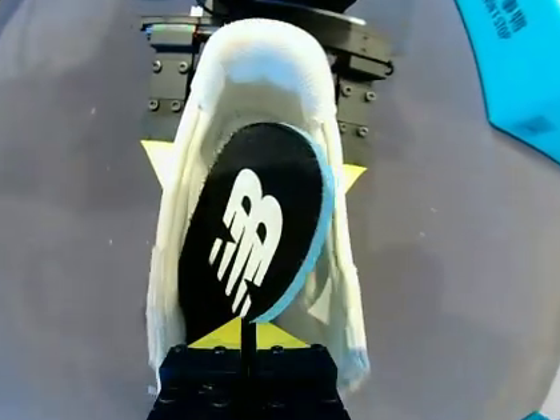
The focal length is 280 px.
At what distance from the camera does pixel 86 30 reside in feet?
0.577

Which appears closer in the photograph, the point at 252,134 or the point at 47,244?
the point at 252,134

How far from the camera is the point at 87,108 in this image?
0.572 ft

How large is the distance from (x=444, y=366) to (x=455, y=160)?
0.618 ft

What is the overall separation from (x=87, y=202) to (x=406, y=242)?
0.794 ft

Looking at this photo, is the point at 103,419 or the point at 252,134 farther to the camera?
the point at 103,419

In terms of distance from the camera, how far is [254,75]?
8.8cm

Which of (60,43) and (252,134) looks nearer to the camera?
(252,134)

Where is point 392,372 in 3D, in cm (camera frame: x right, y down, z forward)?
(9.9, 13.5, 19.5)

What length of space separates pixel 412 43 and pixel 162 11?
0.761 ft

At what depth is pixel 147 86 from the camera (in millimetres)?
181

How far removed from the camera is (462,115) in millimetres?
216

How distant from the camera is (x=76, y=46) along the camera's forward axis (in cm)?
17.4

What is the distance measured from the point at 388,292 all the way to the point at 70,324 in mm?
253

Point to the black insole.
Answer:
(251, 228)

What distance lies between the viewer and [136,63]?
0.594 feet

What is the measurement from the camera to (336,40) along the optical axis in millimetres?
118

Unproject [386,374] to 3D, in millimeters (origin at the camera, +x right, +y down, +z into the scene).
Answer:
(92, 135, 195)
